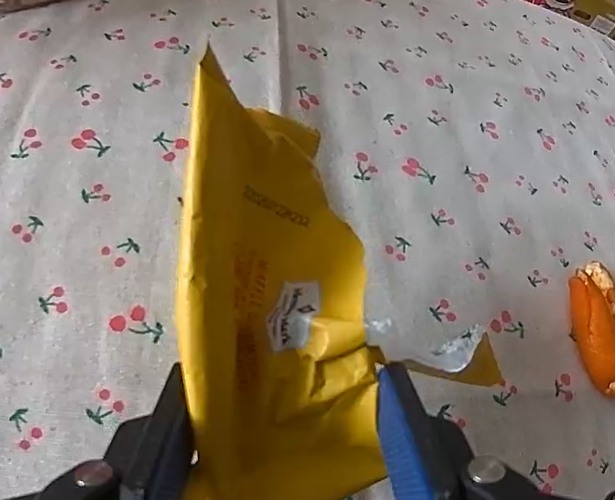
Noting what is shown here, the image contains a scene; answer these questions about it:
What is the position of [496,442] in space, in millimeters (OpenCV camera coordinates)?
(77, 77, 181)

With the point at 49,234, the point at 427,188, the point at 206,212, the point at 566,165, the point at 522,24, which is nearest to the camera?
the point at 206,212

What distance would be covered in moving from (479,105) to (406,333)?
0.161 meters

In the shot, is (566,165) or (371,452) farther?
(566,165)

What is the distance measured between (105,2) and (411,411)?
0.270 m

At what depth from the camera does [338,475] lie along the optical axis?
11.1 cm

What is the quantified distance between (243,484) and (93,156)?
0.500 feet

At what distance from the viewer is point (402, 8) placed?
31.6 centimetres

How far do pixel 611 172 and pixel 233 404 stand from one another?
0.302 m

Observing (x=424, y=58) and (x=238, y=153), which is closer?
(x=238, y=153)

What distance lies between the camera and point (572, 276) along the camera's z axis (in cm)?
21.8

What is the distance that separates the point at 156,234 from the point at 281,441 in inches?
4.13

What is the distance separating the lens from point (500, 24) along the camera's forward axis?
342mm

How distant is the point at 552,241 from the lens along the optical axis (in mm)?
243

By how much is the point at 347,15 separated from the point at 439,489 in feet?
0.956

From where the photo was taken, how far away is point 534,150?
0.275 metres

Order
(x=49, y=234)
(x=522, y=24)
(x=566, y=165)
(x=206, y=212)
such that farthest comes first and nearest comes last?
(x=522, y=24), (x=566, y=165), (x=49, y=234), (x=206, y=212)

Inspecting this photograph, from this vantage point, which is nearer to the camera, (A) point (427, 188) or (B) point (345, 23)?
(A) point (427, 188)

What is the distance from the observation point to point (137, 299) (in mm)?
171

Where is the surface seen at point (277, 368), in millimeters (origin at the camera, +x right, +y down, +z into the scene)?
(-7, 27, 113)

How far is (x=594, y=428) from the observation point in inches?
7.60

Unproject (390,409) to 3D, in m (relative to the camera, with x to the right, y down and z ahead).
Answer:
(0.018, 0.034, 0.103)

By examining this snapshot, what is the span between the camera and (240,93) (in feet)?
0.756
